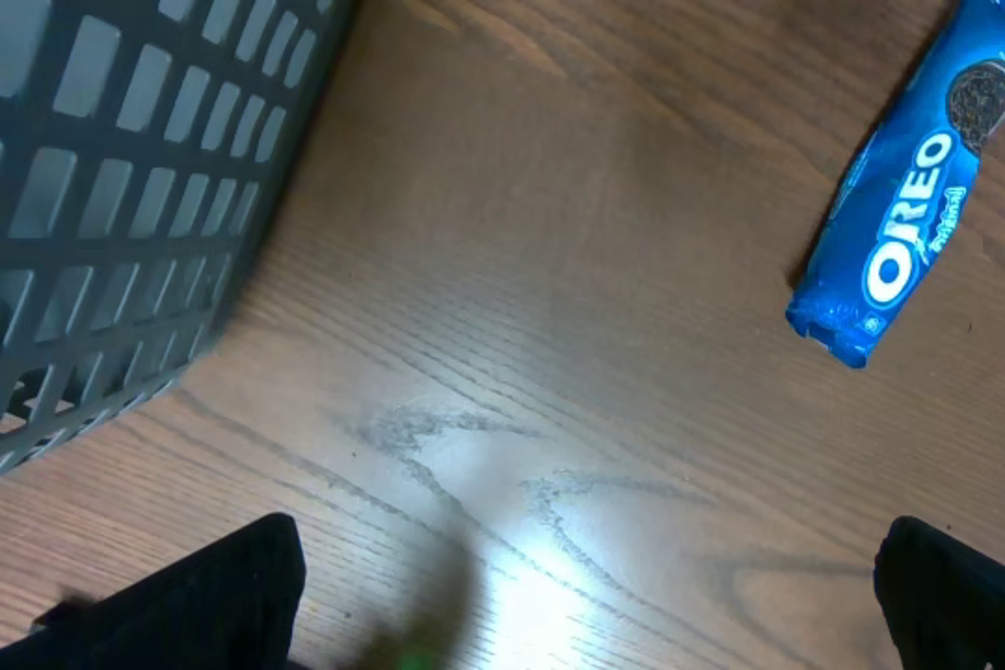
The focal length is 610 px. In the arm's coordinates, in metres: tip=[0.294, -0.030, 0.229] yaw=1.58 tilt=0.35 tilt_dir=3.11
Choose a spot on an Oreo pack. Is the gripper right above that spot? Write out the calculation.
Oreo pack: at (1000, 45)
Spot straight below the gripper: (575, 352)
Offset right in the image ≈ 0.201 m
Offset up in the image ≈ 0.153 m
Image right, in the arm's axes = (cos(yaw), sin(yaw)) = (cos(1.58), sin(1.58)) = (-0.009, 1.000)
Image up, in the arm's axes = (-sin(yaw), cos(yaw)) = (-1.000, -0.009)
Move = offset right × image right + offset up × image up = 0.201 × (-0.009, 1.000) + 0.153 × (-1.000, -0.009) = (-0.155, 0.200) m
New position = tip + move = (0.294, -0.030) + (-0.155, 0.200) = (0.139, 0.170) m
Length of the move = √((-0.155)² + 0.200²) = 0.253 m
Lined up (within 0.02 m)? 0.253 ≥ 0.02, so no
